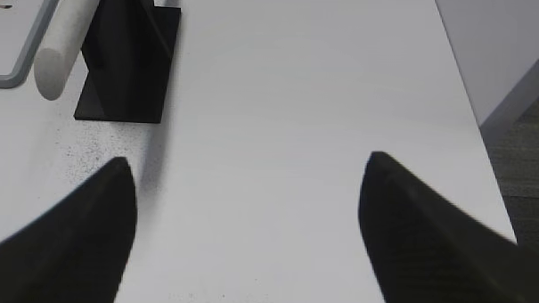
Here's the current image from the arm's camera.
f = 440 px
> In this wrist-cam shot, is the handle at column 62, row 41 right of the fingers? Yes or no?
no
> If the hand keeps moving straight where it points, how far until the fingertips are level with the handle at column 62, row 41 (inches)? Roughly is fine.
6 inches
